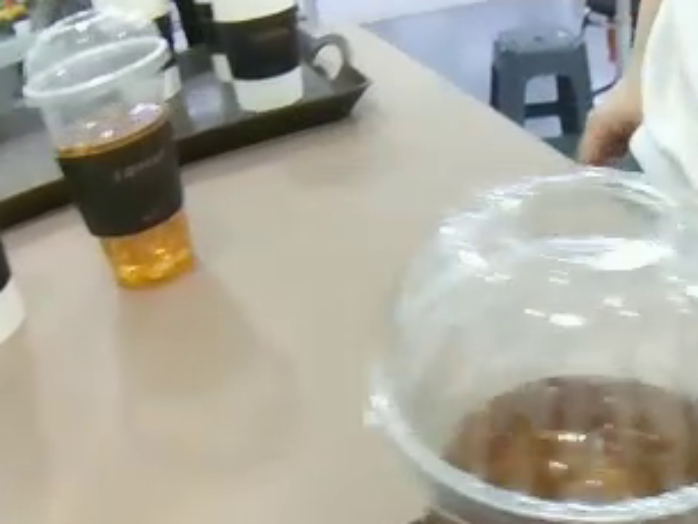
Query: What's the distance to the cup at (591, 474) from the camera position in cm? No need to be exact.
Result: 14
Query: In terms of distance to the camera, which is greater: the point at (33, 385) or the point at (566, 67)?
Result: point at (566, 67)
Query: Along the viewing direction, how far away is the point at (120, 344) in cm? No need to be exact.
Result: 49
